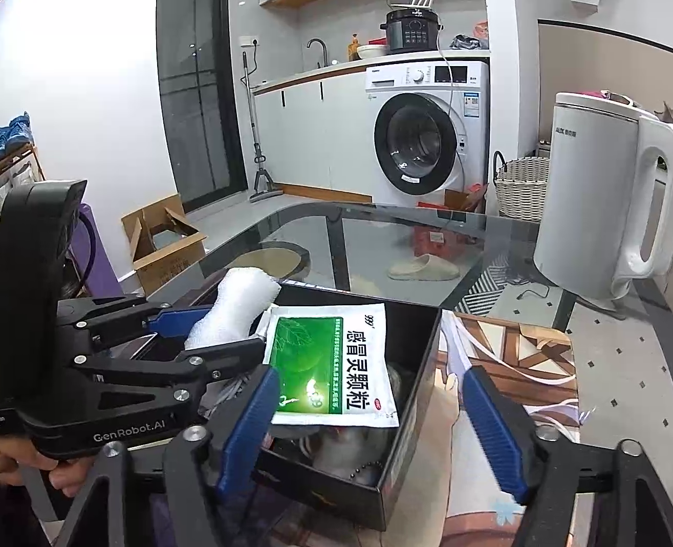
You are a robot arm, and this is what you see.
Q: how far away is the green sachet @ x=326, y=362 from the spot at x=354, y=189
Use cm.
A: 183.1
Q: how far away is the spot at x=389, y=500 from the spot at x=521, y=96
Use cm.
A: 139.7
Q: how far away is the spot at x=403, y=440 from the spot at x=400, y=123
Use cm.
A: 150.6
Q: how far away is the spot at x=405, y=177 from the spot at x=271, y=57
Use cm.
A: 174.5
Q: How much deeper does the spot at x=400, y=123 sit in the image than the spot at x=521, y=96? Use cm.
A: 39.6
Q: how about the green sachet @ x=326, y=362, is it farther than 24 centimetres from the camera
(yes/no)
A: no
Q: What's the distance from my viewpoint to the spot at x=405, y=177? Use cm.
A: 140.2
Q: Could you estimate how far the spot at x=271, y=57 is from the camera? Use cm.
A: 210.3
